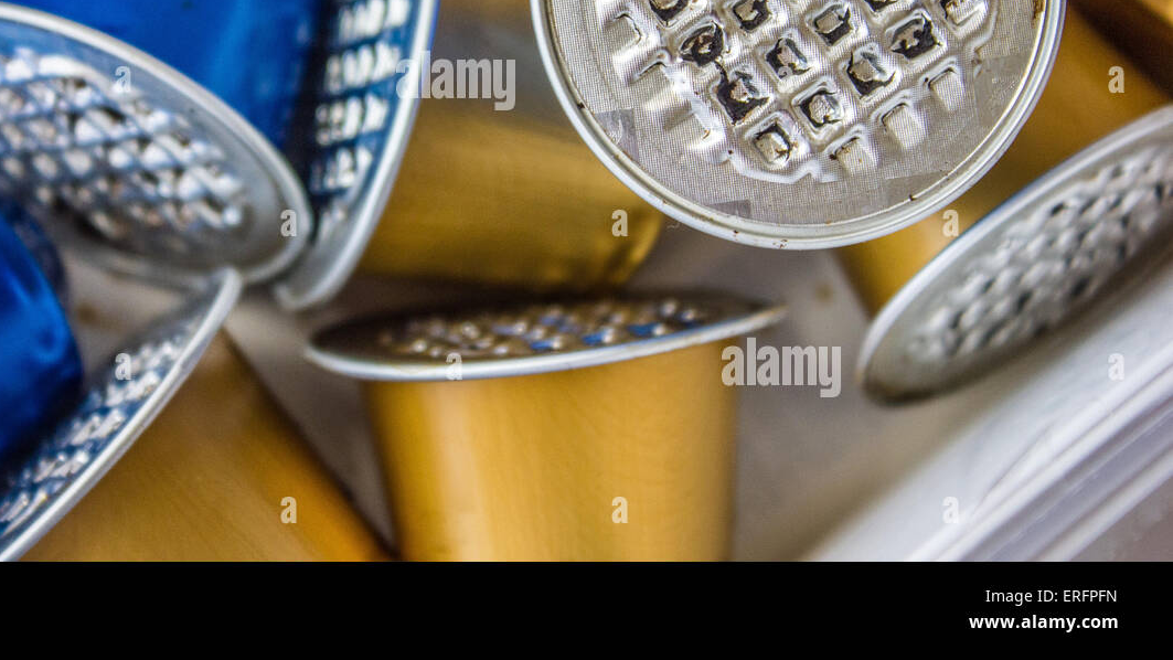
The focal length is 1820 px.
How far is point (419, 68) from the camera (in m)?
0.137
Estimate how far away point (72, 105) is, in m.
0.139
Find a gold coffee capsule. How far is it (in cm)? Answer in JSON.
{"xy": [554, 429], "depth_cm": 13.7}
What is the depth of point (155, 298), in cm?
16.4
